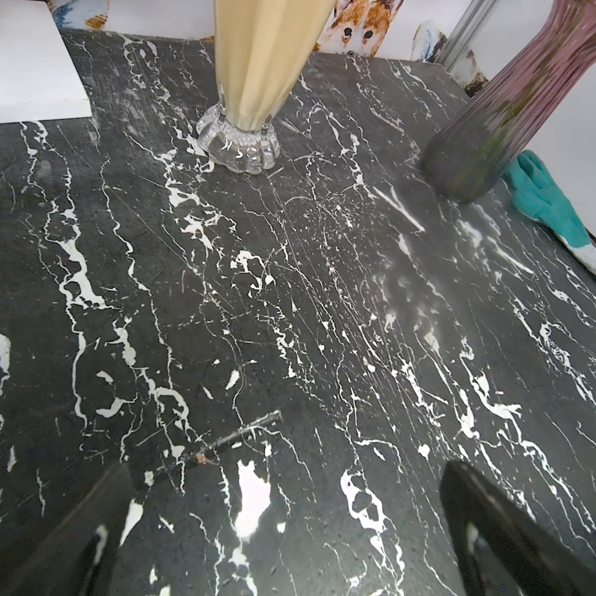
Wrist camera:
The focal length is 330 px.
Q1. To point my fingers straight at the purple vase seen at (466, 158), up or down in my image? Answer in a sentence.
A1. Pointing the TCP at the purple vase seen at (466, 158) means moving it in the image up.

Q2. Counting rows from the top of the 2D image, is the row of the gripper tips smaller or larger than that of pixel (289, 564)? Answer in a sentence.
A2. The row number is smaller for the gripper tips.

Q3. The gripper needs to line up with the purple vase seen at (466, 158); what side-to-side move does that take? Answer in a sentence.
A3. The lateral shift required before the jaws line up with the purple vase seen at (466, 158) is 8.8 in right.

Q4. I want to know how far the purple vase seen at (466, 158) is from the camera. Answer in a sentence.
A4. Seen from the camera, the purple vase seen at (466, 158) lies at a depth of 16.5 in.

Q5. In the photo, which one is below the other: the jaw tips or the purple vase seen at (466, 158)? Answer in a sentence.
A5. In the photo, the jaw tips are below the purple vase seen at (466, 158).

